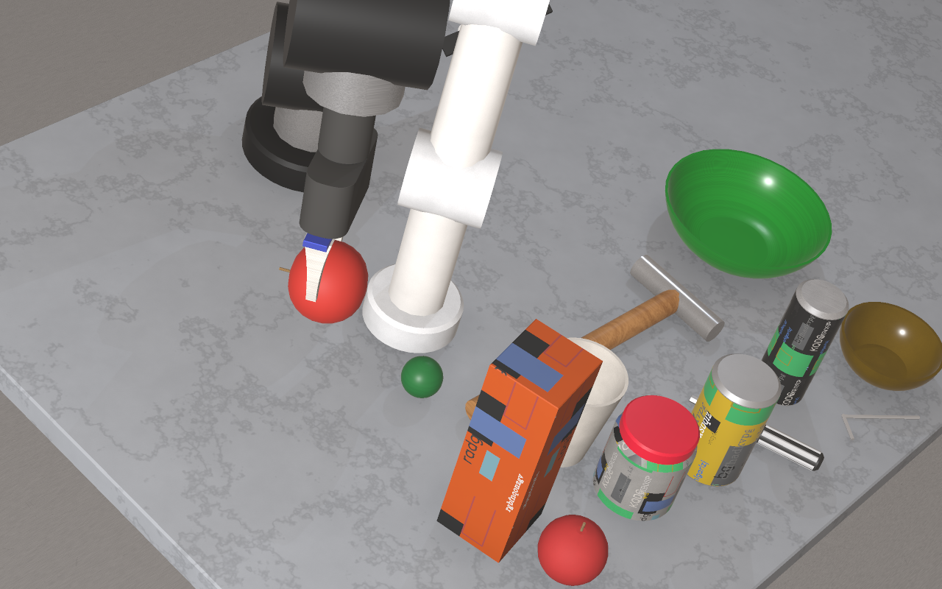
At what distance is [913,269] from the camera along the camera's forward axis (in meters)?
2.02

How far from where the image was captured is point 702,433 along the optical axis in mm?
1691

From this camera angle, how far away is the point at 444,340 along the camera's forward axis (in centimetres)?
176.7

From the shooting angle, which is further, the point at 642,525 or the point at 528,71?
the point at 528,71

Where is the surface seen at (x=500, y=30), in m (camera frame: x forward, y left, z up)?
(1.574, -0.026, 0.226)

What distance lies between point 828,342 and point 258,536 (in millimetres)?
583

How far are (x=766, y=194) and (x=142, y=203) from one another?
68.0 cm

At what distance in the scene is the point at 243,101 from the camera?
6.465ft

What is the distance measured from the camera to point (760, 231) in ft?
6.58

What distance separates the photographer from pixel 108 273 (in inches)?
68.93

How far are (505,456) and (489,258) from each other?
39.3 cm

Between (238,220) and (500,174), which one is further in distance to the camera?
(500,174)

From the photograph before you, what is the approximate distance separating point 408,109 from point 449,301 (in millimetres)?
329

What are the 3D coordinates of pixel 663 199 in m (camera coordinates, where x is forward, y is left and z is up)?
(2.013, -0.211, 0.105)

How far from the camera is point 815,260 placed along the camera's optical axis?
199.8 centimetres

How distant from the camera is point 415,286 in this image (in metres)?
1.73

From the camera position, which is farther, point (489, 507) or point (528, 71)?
point (528, 71)
